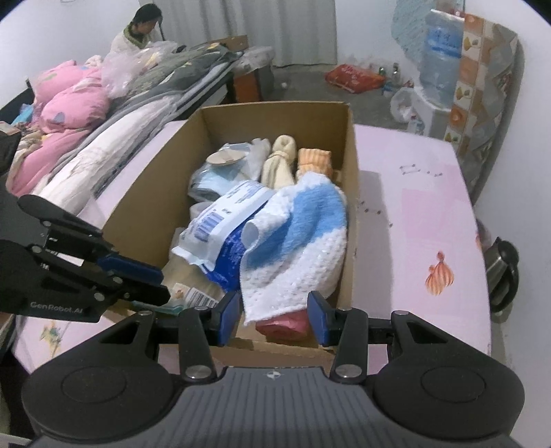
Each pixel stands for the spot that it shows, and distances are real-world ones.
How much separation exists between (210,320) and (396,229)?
0.25 metres

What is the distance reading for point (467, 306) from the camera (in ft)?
0.69

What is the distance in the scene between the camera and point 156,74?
629mm

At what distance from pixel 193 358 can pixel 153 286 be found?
143 millimetres

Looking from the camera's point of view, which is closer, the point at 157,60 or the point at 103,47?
the point at 157,60

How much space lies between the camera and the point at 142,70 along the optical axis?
2.071 feet

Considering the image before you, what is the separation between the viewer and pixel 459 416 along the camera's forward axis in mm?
36

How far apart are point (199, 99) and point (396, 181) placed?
2.435 feet

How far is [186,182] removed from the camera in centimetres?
35.1

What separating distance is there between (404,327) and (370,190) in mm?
276

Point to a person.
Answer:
(137, 31)

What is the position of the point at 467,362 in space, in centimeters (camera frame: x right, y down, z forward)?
(5.3, 3.4, 5.2)

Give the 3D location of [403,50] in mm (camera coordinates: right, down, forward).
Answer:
(1027, -1545, 1539)

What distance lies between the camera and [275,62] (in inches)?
90.72

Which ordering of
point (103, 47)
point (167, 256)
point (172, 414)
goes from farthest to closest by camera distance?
point (103, 47), point (167, 256), point (172, 414)

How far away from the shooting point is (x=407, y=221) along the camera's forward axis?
287 millimetres

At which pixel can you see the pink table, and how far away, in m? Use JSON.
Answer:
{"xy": [423, 220], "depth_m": 0.285}

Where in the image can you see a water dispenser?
(437, 79)

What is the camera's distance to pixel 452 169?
13.64 inches

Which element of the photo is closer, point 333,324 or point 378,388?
point 378,388
